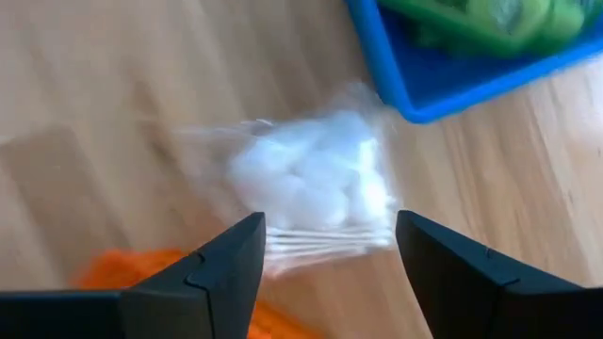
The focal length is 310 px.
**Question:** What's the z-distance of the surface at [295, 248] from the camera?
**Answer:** around 6.2 inches

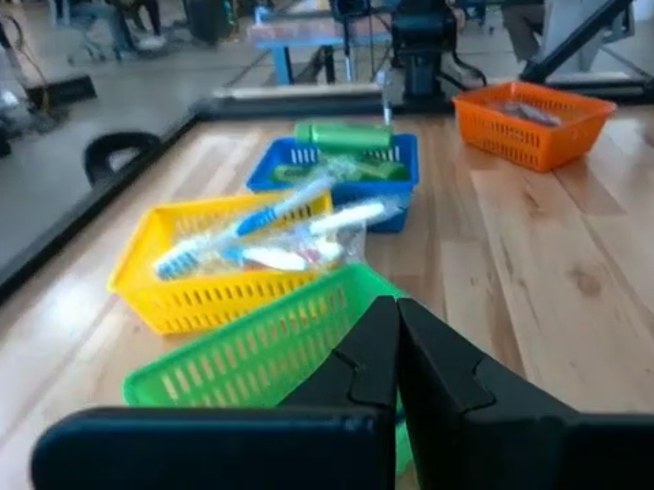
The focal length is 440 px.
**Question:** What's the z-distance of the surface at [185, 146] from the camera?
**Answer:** around 25.9 inches

